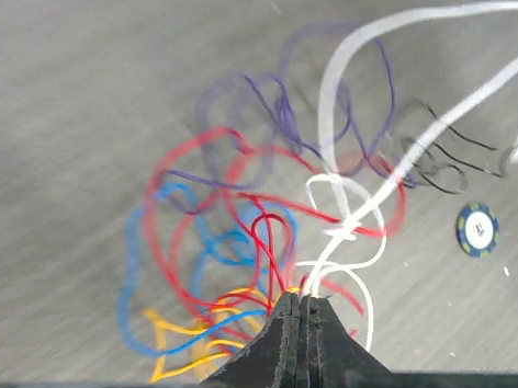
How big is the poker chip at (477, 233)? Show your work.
True size ≈ 4.0 cm
Edge pixels: (477, 204), (477, 257)
Size in pixels = 257 − 204 = 53 px
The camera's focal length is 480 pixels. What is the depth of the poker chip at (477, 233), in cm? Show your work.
Depth = focal length × true size / size in pixels = 480 × 4.0 / 53 = 36.2 cm
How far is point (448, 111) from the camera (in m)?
0.348
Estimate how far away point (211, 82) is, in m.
0.274
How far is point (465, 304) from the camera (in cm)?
35.4
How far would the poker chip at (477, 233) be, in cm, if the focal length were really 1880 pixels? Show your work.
Depth = focal length × true size / size in pixels = 1880 × 4.0 / 53 = 141.9 cm
